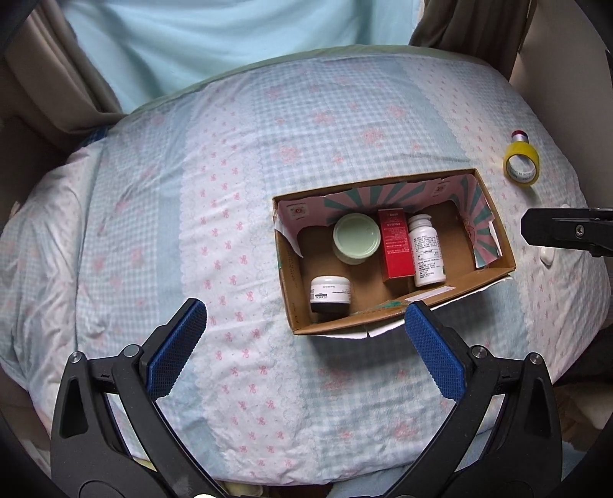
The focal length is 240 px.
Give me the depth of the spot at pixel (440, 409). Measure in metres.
0.249 m or so.

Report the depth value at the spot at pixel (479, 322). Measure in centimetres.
Looks like 29.4 cm.

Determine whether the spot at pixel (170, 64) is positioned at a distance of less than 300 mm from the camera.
No

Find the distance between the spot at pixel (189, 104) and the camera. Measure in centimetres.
52.4 cm, roughly.

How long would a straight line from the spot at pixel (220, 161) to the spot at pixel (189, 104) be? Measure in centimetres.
Roughly 27.1 cm in a straight line.

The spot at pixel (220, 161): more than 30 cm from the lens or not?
Yes

